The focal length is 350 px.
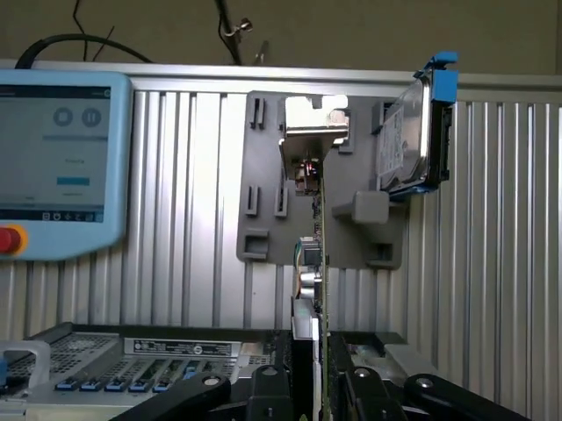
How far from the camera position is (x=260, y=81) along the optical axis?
450mm

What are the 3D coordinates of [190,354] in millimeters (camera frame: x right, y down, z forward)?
(-108, 170, 415)

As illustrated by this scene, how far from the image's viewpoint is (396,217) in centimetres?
43.8

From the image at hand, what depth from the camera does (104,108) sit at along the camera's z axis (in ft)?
1.347

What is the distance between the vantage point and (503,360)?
43.8cm

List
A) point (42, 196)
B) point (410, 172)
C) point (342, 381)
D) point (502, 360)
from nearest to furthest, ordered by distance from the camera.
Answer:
point (342, 381) → point (410, 172) → point (42, 196) → point (502, 360)

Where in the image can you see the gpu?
(320, 263)

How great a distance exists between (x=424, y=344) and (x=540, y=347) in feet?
0.487

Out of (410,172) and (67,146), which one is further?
(67,146)

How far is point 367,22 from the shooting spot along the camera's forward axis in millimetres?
1326

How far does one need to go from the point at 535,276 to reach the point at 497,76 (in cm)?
26.6

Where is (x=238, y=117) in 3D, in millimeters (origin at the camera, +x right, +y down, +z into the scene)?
(-54, -125, 448)

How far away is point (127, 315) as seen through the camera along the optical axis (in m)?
0.435

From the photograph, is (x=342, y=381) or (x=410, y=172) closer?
(x=342, y=381)

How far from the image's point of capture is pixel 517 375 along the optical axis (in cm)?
43.7

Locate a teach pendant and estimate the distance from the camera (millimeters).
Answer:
(54, 167), 409 millimeters

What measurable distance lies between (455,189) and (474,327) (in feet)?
0.590

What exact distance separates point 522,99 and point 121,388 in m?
0.566

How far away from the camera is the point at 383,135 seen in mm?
404

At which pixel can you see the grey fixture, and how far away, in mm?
(263, 219), 436 mm
